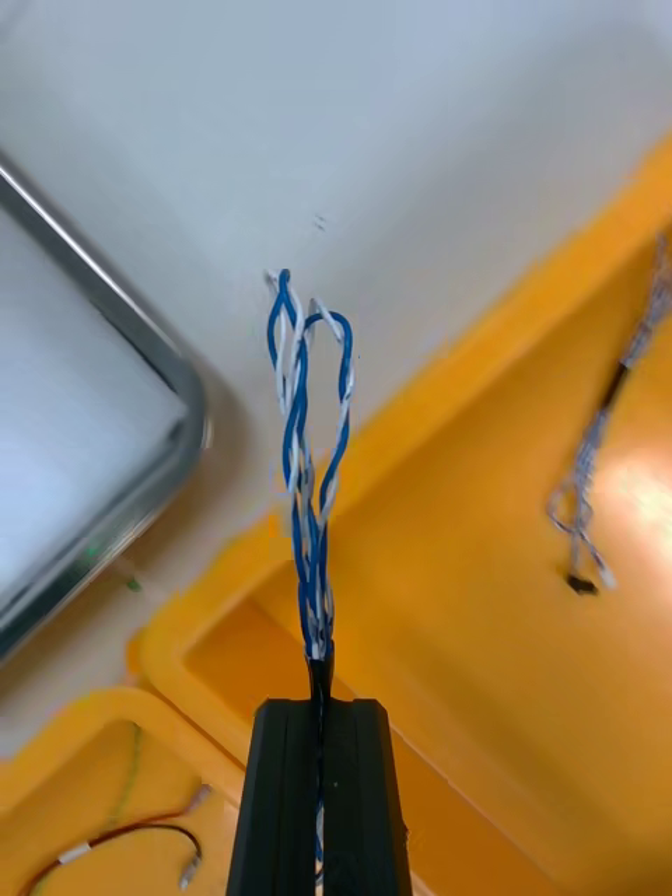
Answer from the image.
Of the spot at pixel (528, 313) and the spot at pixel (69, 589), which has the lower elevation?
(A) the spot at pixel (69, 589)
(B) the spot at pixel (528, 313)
(A)
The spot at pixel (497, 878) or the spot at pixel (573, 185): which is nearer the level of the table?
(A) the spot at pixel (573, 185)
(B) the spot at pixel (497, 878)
(A)
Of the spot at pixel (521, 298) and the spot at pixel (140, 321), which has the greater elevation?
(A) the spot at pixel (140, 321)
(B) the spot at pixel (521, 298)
(B)
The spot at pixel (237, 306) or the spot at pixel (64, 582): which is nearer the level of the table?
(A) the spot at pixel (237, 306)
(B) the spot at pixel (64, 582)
(A)
